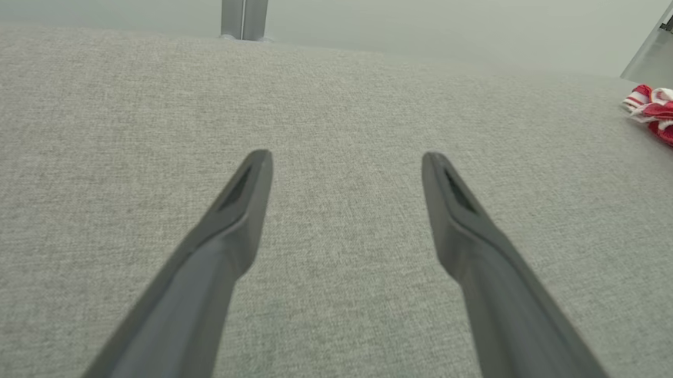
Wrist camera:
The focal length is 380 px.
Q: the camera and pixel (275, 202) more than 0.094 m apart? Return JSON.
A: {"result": true}
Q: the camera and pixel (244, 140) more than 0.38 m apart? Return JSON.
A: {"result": false}
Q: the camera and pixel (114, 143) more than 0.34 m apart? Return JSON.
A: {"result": false}
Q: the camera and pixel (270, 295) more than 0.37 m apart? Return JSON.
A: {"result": false}
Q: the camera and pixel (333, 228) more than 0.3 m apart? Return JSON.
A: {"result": false}
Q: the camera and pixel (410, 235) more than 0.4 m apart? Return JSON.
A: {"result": false}
